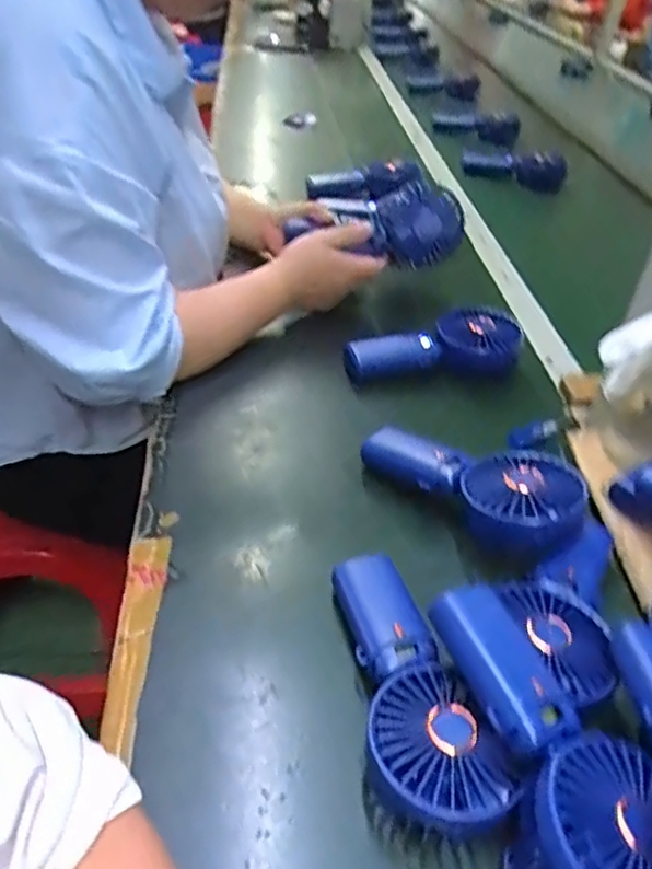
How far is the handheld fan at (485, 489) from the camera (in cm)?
54.2
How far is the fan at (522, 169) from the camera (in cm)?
129.6
